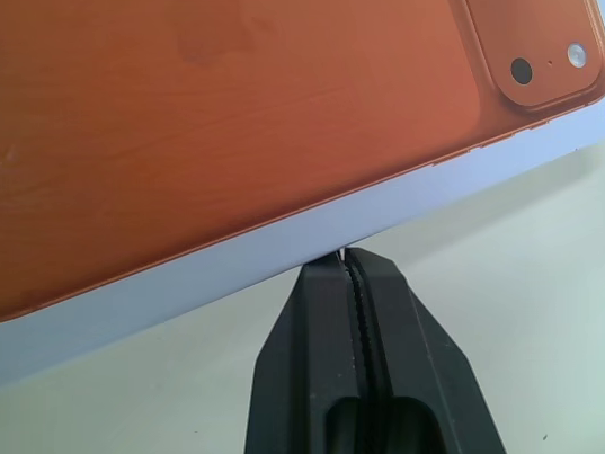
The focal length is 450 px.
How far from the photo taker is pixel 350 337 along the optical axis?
0.068m

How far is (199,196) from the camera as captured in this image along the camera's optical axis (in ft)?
0.298

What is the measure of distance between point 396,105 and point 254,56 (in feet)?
0.115

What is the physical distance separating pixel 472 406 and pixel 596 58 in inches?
4.23

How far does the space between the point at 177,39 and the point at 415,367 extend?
7.5 cm

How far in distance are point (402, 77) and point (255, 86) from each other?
3.6 centimetres

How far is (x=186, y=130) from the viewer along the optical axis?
89mm

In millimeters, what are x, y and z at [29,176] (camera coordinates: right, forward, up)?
(-51, 82, 9)

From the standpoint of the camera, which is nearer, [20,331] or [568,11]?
[20,331]

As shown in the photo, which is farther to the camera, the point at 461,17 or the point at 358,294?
the point at 461,17

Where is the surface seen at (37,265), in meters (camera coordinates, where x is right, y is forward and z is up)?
(-0.050, 0.084, -0.007)

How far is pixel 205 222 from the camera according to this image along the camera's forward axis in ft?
0.300

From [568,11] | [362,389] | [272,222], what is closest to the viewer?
[362,389]

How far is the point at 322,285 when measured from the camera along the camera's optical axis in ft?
0.258

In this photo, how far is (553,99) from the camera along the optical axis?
119mm

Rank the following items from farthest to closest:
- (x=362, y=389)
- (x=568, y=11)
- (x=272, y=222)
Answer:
(x=568, y=11)
(x=272, y=222)
(x=362, y=389)

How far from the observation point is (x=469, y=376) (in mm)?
65

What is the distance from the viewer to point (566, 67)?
0.119m

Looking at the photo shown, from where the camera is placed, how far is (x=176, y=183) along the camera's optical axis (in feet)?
0.293

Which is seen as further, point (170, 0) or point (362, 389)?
point (170, 0)

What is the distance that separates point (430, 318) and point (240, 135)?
0.052 meters

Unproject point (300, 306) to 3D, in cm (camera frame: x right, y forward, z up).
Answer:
(0.0, 7.5, -1.3)

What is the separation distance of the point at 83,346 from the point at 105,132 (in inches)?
1.58
